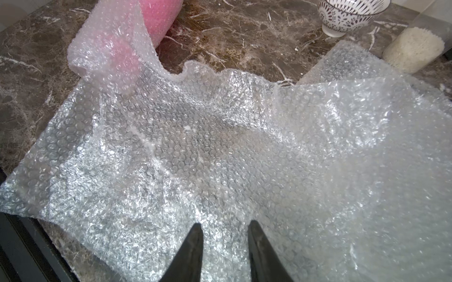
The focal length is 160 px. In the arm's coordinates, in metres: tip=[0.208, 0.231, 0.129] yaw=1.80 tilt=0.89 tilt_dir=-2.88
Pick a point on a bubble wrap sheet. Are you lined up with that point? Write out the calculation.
Bubble wrap sheet: at (160, 151)
Where the gripper would land, going straight down: (229, 223)
Error right in the image ≈ -0.104 m
Error up in the image ≈ 0.091 m
Image right, in the arm's axes = (cos(yaw), sin(yaw)) = (cos(1.80), sin(1.80)) = (-0.227, 0.974)
Image up, in the arm's axes = (-sin(yaw), cos(yaw)) = (-0.974, -0.227)
Move = error right * image right + error up * image up = -0.104 * (-0.227, 0.974) + 0.091 * (-0.974, -0.227) = (-0.065, -0.122) m
New position = tip + move = (0.208, 0.231) + (-0.065, -0.122) = (0.143, 0.109) m
Length of the move = sqrt((-0.065)^2 + (-0.122)^2) = 0.138 m
Lined up (within 0.02 m)? 0.138 >= 0.02, so no
